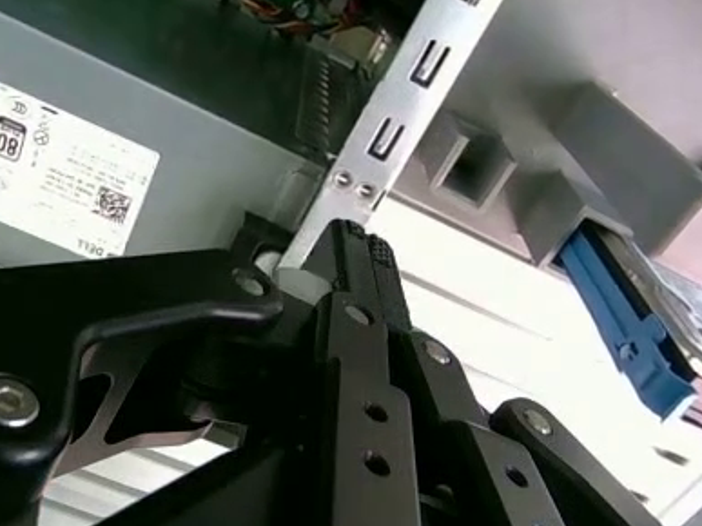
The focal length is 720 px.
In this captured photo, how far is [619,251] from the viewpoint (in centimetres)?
33.4

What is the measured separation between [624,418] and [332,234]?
0.369 metres

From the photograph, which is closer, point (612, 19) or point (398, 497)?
point (398, 497)

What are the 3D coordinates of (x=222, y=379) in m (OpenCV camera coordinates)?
(-0.020, 0.018, 0.109)

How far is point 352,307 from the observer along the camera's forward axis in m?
0.124

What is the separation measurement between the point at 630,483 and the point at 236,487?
477mm

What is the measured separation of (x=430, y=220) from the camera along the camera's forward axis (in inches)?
15.60

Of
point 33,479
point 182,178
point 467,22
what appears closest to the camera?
point 33,479

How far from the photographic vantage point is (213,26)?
292 millimetres

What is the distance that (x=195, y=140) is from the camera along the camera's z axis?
20.6cm

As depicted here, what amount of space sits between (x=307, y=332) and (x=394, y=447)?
0.035 m

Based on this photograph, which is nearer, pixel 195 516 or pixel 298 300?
pixel 195 516

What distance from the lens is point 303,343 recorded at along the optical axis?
4.53 inches

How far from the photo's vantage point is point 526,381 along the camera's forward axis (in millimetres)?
450

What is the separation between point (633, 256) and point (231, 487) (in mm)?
298

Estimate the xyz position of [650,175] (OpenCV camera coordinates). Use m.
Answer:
(0.109, -0.032, 0.273)

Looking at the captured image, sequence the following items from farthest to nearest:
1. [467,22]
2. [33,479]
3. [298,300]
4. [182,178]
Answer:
[182,178] → [467,22] → [298,300] → [33,479]

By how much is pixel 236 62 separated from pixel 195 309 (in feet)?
0.588

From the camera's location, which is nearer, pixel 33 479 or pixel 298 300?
pixel 33 479

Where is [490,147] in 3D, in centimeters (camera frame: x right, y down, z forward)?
(6.6, -5.5, 35.3)

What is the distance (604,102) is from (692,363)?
13.4cm

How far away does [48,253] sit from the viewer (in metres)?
0.221

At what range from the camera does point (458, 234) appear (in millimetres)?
401
